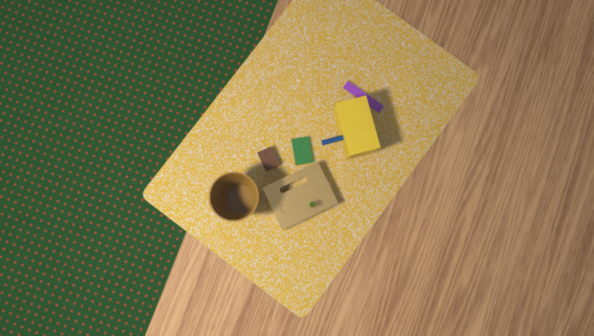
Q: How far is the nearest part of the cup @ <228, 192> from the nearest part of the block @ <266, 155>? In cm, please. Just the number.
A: 4.0
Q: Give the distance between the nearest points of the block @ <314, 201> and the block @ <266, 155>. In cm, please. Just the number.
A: 2.6
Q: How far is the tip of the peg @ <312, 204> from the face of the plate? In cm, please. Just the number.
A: 2.4
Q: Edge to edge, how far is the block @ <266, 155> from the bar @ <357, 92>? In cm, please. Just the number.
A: 18.1
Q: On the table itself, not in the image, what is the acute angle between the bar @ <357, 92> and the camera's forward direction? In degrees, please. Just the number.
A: 56
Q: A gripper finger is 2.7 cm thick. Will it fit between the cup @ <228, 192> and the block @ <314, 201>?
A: no
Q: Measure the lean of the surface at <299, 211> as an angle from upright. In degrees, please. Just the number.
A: 90
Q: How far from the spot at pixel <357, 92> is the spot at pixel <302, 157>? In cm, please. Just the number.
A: 16.5
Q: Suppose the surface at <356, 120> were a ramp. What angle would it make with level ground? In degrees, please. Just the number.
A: 0
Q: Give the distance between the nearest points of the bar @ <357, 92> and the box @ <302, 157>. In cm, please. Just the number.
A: 11.6
